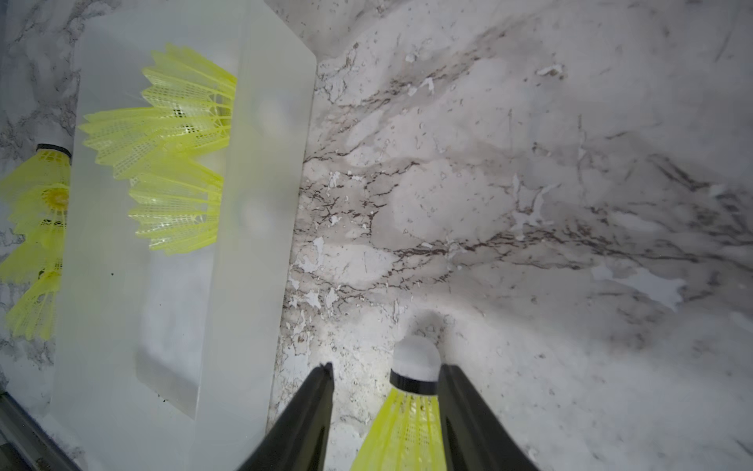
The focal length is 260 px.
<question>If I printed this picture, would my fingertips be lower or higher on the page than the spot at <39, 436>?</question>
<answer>Higher</answer>
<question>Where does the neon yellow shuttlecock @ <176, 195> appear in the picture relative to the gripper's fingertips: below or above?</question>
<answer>Above</answer>
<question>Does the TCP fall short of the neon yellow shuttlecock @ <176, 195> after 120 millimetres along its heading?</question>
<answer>No</answer>
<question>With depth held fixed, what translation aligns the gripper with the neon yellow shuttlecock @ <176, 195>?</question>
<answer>125 millimetres left, 36 millimetres up</answer>
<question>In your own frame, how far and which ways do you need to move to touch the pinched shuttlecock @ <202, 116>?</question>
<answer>110 millimetres left, 76 millimetres up, 112 millimetres forward</answer>
